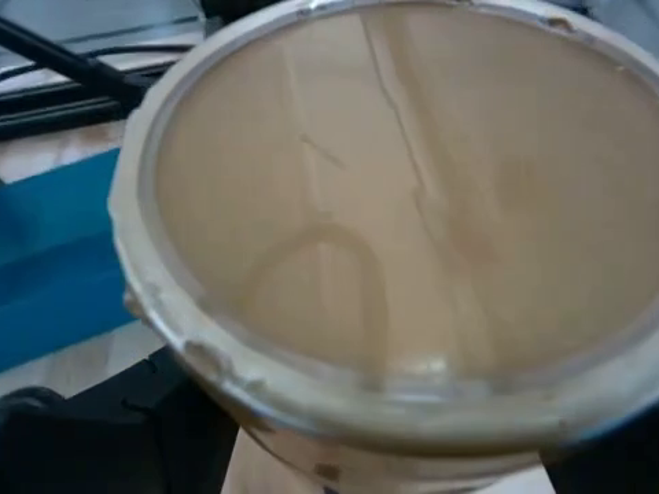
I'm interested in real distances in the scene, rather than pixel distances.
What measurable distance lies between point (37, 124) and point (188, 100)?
1.739 feet

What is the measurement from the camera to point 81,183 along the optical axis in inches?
14.70

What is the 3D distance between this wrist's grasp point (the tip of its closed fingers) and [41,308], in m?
0.27

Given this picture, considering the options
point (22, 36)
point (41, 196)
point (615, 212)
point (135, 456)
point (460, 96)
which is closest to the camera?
point (135, 456)

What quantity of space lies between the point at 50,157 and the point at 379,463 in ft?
1.77

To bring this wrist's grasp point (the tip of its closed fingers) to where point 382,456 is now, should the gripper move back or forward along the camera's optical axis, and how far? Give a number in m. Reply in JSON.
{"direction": "back", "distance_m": 0.057}

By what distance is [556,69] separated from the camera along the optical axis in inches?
3.82

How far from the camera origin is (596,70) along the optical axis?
0.09m

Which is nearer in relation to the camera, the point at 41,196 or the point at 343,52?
the point at 343,52

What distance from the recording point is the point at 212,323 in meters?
0.06

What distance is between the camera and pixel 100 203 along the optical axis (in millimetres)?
388

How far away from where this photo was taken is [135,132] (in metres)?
0.08

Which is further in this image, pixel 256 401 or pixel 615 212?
pixel 615 212

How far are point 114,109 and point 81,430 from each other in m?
0.54

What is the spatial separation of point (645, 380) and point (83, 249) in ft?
1.39

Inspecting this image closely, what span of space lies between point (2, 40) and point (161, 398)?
1.716ft

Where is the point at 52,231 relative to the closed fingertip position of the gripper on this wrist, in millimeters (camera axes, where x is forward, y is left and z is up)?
(280, 252, 33)

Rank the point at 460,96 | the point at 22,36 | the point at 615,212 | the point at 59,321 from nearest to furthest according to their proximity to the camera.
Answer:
the point at 615,212
the point at 460,96
the point at 59,321
the point at 22,36

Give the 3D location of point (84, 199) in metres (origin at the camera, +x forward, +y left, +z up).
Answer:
(0.382, 0.208, 0.040)

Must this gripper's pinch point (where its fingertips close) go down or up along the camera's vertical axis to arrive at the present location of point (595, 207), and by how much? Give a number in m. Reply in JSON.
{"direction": "up", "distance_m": 0.027}

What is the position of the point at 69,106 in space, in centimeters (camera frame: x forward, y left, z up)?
(51.8, 29.9, 16.2)

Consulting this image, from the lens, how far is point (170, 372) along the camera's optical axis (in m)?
0.07

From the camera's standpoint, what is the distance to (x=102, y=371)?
31.3 centimetres

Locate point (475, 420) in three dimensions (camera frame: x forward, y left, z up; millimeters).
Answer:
(50, -17, -20)

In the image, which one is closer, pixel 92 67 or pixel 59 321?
pixel 59 321

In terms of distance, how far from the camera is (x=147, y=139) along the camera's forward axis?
0.08 metres
